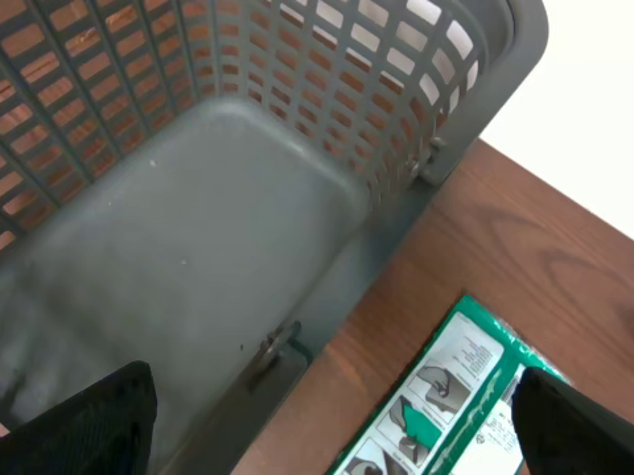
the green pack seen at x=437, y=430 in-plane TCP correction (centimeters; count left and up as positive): (-9.2, -26.0)
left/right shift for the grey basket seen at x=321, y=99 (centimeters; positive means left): +1.6
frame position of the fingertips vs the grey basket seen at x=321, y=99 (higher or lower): lower
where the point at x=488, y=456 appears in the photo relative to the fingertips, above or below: below
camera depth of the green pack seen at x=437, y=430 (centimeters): 39.3
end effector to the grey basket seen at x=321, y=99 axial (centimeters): 36.2
